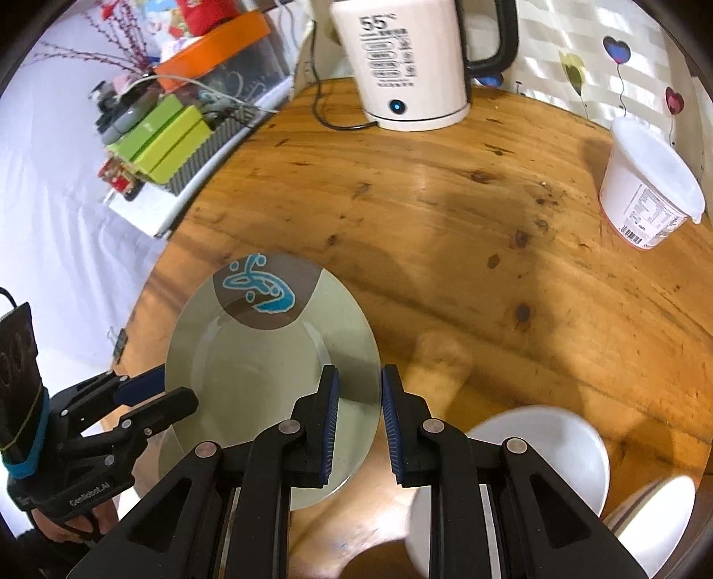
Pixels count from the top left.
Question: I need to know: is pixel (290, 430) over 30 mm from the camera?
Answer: yes

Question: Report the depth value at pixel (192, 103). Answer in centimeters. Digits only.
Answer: 37.1

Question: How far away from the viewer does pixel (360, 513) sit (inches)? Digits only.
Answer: 6.2

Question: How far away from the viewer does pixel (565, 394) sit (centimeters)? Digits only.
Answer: 14.7

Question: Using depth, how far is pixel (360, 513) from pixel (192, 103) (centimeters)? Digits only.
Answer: 68.7

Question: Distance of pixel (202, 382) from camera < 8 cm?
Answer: no

